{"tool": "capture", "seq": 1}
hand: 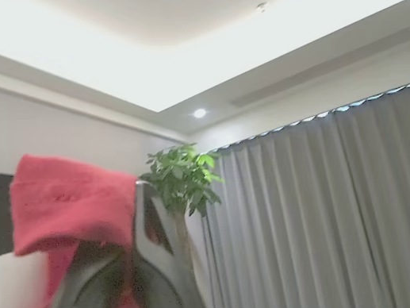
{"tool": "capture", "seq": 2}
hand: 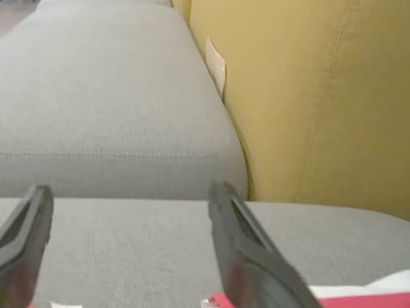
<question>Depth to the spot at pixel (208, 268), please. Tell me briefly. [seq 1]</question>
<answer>4.12 metres, roughly.</answer>
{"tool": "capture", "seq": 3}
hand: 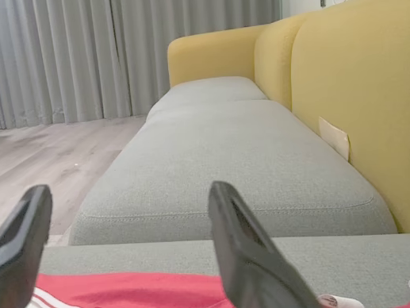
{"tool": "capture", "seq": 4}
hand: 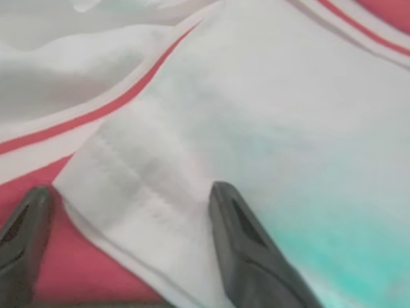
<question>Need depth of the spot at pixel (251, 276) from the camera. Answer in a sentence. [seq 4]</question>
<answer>It's roughly 0.08 metres from the lens.</answer>
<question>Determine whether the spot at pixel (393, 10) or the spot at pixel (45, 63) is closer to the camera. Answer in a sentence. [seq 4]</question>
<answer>That would be the spot at pixel (45, 63).</answer>
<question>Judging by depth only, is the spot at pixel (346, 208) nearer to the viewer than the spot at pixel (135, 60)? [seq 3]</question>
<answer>yep</answer>
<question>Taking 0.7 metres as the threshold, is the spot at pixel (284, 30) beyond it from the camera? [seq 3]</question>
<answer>yep</answer>
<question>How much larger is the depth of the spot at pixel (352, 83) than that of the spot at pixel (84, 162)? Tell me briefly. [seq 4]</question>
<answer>By about 0.04 metres.</answer>
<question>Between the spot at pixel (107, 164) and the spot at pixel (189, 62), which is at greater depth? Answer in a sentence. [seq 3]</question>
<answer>That's the spot at pixel (189, 62).</answer>
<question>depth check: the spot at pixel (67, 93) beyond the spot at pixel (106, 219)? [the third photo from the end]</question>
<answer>yep</answer>
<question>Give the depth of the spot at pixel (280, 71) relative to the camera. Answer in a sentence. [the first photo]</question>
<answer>The spot at pixel (280, 71) sits about 3.48 metres away.</answer>
